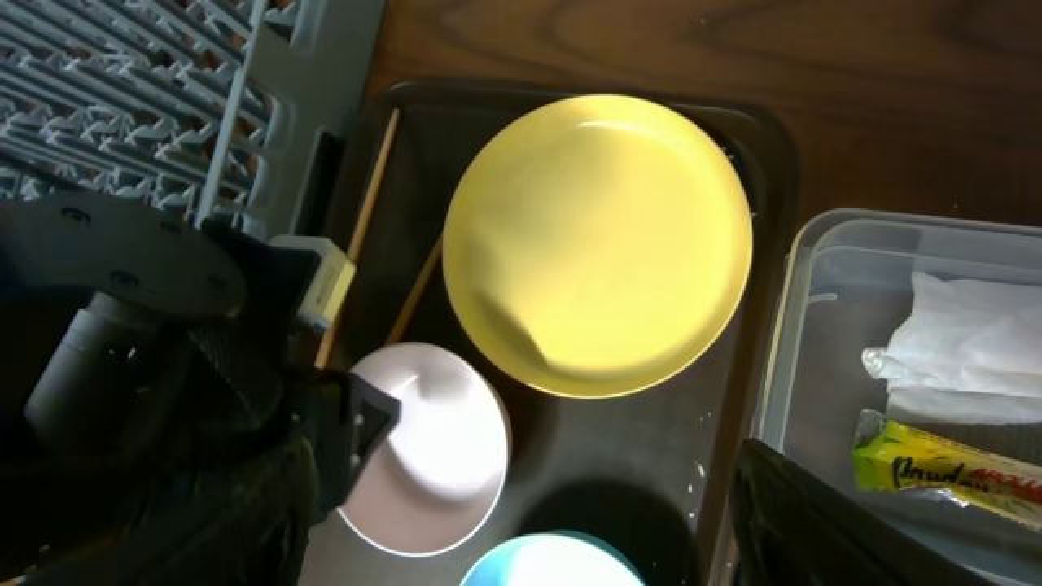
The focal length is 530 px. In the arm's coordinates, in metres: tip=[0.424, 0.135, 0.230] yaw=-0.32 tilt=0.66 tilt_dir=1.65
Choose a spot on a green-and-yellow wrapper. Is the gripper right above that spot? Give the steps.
Green-and-yellow wrapper: pixel (945, 464)
Going straight down, the gripper lands at: (631, 413)
Gap right in the image ≈ 0.151 m
Gap up in the image ≈ -0.021 m
Image right, in the arm's axes = (cos(yaw), sin(yaw)) = (cos(-0.32), sin(-0.32)) = (0.949, -0.315)
Image up, in the arm's axes = (-sin(yaw), cos(yaw)) = (0.315, 0.949)
Move = gap right × image right + gap up × image up = 0.151 × (0.949, -0.315) + (-0.021) × (0.315, 0.949) = (0.137, -0.067) m
Target = tip + move = (0.424, 0.135) + (0.137, -0.067) = (0.561, 0.068) m
Length of the move = √(0.137² + (-0.067)²) = 0.153 m
Lined up (within 0.02 m)? 0.153 ≥ 0.02, so no
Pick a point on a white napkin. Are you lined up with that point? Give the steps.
White napkin: pixel (961, 349)
Going straight down, the gripper lands at: (631, 413)
Gap right in the image ≈ 0.158 m
Gap up in the image ≈ 0.035 m
Image right, in the arm's axes = (cos(yaw), sin(yaw)) = (cos(-0.32), sin(-0.32)) = (0.949, -0.315)
Image up, in the arm's axes = (-sin(yaw), cos(yaw)) = (0.315, 0.949)
Move = gap right × image right + gap up × image up = 0.158 × (0.949, -0.315) + 0.035 × (0.315, 0.949) = (0.161, -0.017) m
Target = tip + move = (0.424, 0.135) + (0.161, -0.017) = (0.585, 0.118) m
Length of the move = √(0.161² + (-0.017)²) = 0.162 m
Lined up (within 0.02 m)? 0.162 ≥ 0.02, so no
